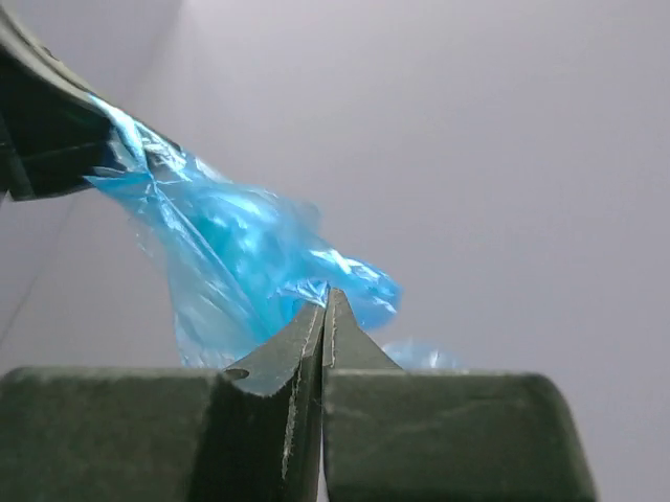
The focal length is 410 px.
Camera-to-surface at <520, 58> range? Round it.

Close to 53 centimeters.

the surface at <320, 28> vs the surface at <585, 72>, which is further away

The more distant is the surface at <320, 28>.

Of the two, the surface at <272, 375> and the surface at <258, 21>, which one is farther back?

The surface at <258, 21> lies farther out.

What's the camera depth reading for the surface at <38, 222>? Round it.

Roughly 75 centimeters.

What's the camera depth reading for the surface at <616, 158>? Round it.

49 centimeters from the camera.

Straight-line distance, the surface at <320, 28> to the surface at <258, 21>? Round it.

12 centimeters or so.

